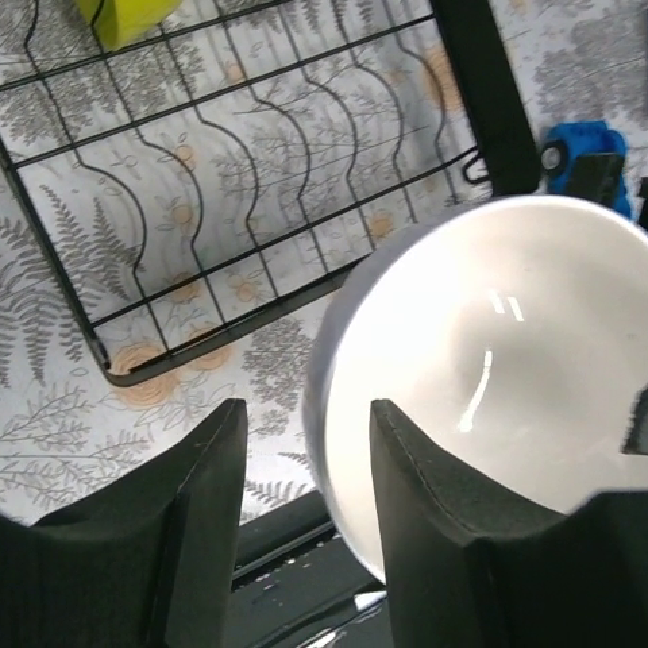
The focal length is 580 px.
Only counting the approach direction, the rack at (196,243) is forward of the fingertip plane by 185 millimetres.
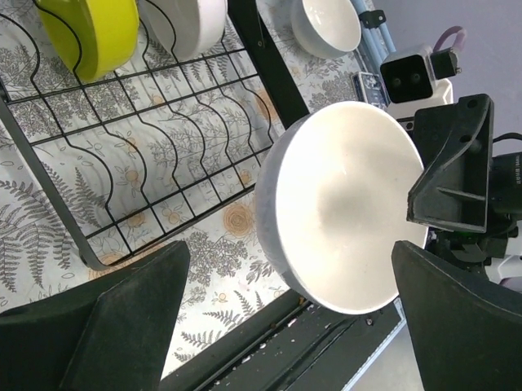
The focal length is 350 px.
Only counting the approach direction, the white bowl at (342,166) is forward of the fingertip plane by 83 millimetres.
